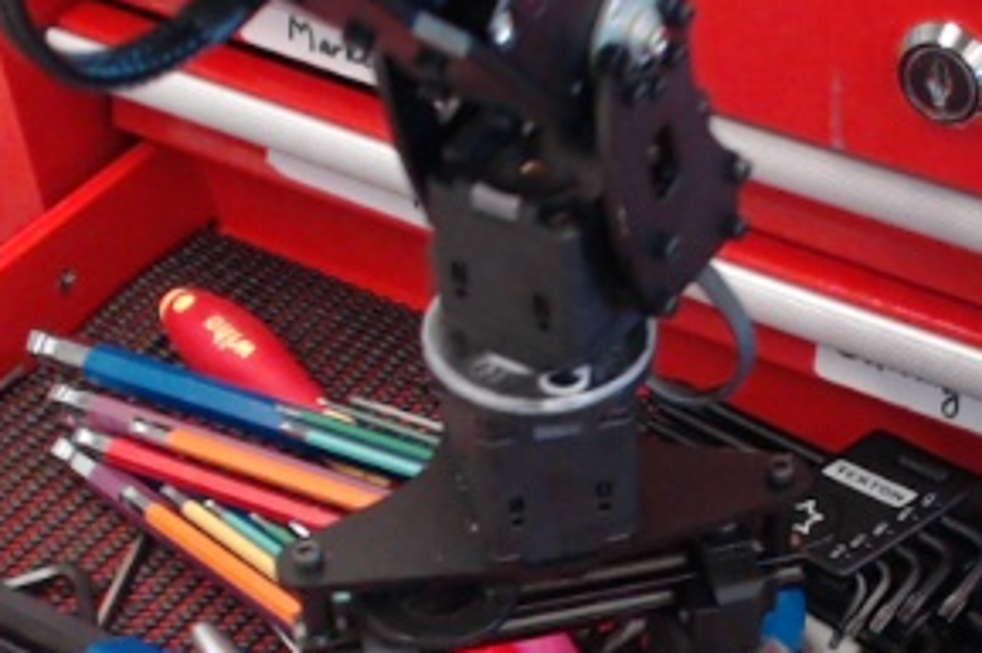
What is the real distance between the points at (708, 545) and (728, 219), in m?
0.072
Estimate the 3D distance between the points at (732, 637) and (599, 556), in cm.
3.8
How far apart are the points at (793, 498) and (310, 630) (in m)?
0.095
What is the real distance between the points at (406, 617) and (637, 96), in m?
0.124
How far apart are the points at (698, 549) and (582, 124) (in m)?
0.122
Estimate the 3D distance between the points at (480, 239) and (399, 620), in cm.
8.6
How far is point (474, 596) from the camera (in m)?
0.400
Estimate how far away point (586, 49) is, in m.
0.292
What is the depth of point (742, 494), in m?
0.397
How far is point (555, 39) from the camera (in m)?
0.284
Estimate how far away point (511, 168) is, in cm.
33.2
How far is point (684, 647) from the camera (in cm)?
42.0
